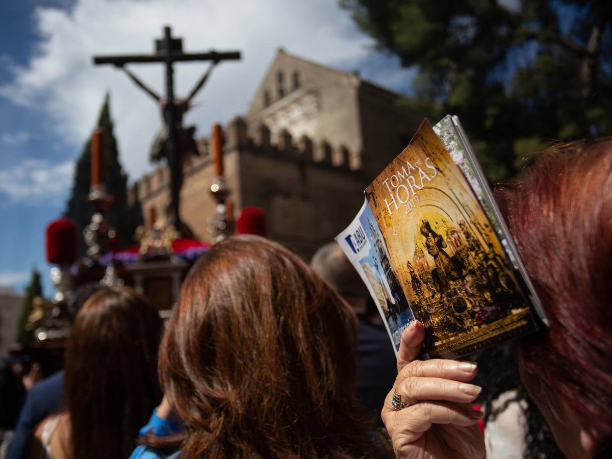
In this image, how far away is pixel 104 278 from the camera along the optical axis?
389 cm

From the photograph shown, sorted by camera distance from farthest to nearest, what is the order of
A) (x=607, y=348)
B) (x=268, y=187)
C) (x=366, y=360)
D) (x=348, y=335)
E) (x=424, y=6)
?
1. (x=268, y=187)
2. (x=424, y=6)
3. (x=366, y=360)
4. (x=348, y=335)
5. (x=607, y=348)

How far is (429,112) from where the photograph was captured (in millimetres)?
13508

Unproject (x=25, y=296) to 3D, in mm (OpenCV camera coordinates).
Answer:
(-14632, 3468, 26109)

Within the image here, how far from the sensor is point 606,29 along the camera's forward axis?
12275mm

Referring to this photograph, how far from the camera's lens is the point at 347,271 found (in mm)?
2858

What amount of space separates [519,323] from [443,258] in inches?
5.8

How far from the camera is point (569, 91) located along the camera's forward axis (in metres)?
11.8

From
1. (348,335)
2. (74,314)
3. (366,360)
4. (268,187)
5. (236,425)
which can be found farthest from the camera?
(268,187)

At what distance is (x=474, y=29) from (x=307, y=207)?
8.45 meters

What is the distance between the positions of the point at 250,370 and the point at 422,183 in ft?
2.17

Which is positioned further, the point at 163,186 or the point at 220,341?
the point at 163,186

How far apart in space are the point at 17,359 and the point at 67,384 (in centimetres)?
254

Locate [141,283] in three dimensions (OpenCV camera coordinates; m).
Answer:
(-1.16, 0.38, 3.55)

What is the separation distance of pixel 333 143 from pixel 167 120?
1746 centimetres

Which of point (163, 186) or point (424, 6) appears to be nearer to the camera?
point (424, 6)

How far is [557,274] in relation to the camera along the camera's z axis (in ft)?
2.34

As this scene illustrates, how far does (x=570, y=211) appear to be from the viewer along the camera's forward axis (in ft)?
2.34

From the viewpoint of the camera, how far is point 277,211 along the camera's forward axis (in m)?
18.1

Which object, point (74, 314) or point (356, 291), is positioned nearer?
point (356, 291)

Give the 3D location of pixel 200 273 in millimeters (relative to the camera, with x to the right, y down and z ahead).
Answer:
(-284, 118, 1352)

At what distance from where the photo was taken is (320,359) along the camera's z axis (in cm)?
127

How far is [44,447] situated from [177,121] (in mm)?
3586
